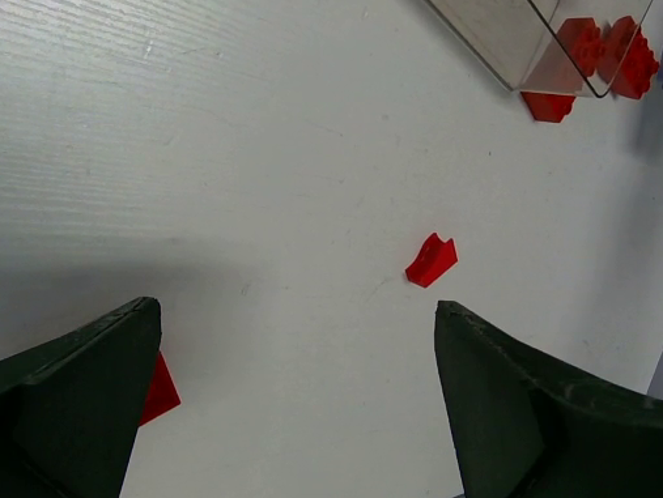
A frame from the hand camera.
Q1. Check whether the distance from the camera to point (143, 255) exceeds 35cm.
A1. No

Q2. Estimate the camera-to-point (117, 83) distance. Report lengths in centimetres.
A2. 20.1

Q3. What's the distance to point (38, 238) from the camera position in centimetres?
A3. 20.0

